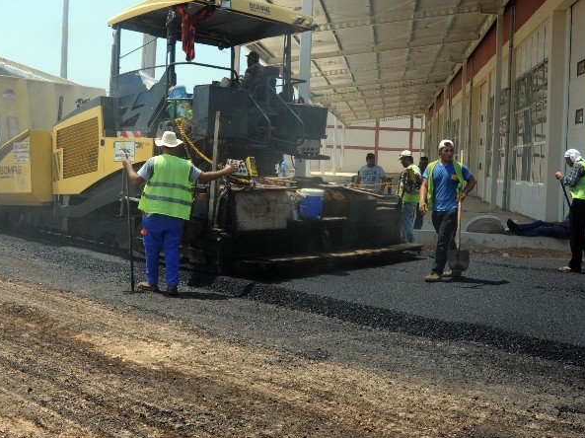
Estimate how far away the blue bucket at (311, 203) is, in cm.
746.1
